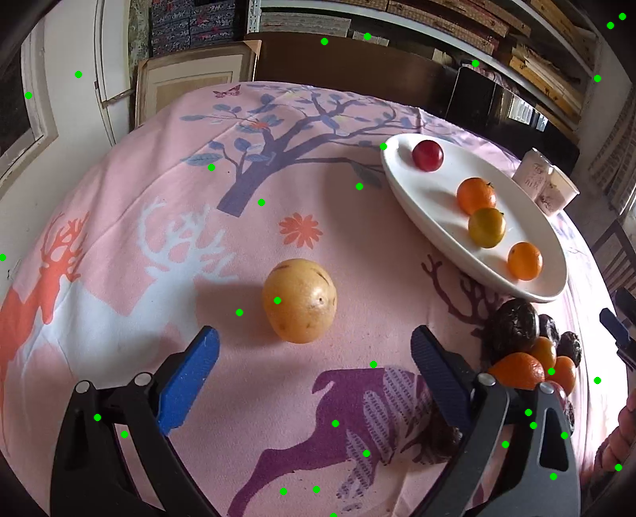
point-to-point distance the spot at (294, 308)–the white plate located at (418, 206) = 11.3cm.
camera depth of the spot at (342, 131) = 30.1cm.
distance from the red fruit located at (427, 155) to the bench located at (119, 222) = 31.8cm.
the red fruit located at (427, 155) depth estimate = 24.0cm.
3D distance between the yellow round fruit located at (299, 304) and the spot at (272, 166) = 16.8cm.
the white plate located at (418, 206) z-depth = 15.8cm.
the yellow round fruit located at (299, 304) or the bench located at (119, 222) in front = The yellow round fruit.
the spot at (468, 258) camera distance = 13.8cm.
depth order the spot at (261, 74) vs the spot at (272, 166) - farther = The spot at (261, 74).
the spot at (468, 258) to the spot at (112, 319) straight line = 23.4cm.
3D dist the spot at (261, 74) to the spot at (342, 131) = 86.2cm.
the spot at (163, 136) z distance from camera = 23.8cm.
